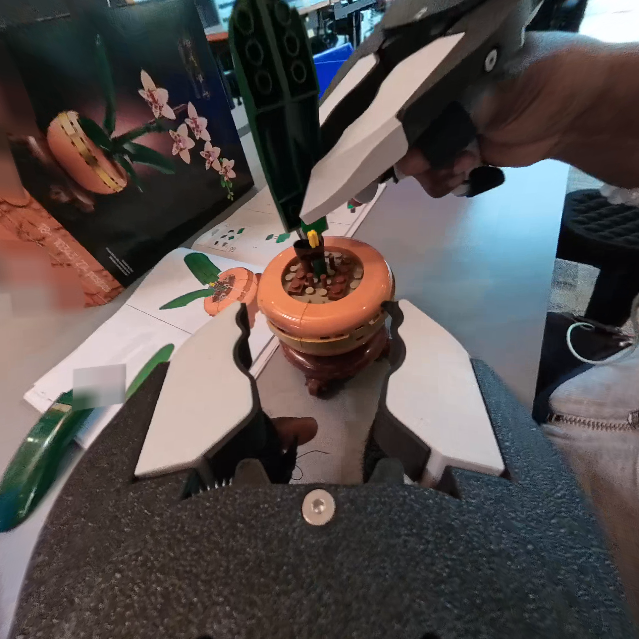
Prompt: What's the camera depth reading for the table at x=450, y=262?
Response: 247 mm

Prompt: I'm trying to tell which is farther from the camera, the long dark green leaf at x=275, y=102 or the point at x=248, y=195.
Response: the point at x=248, y=195

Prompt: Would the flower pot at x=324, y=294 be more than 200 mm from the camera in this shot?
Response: no

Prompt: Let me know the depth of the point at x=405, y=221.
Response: 298 mm

